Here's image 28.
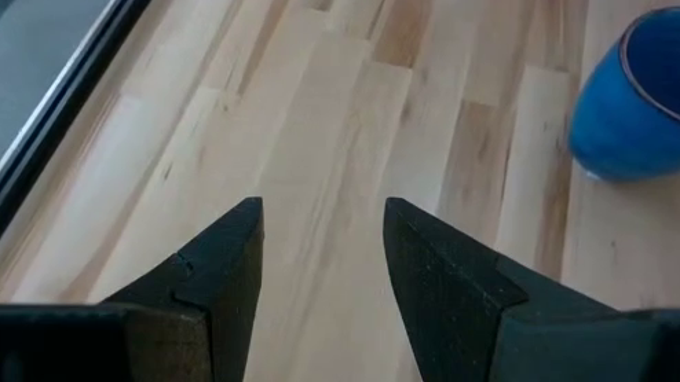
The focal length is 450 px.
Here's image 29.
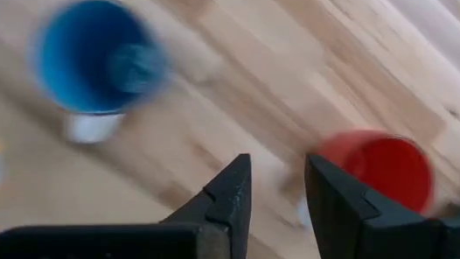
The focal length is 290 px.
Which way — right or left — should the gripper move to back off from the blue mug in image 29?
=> right
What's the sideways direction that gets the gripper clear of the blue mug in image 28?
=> left
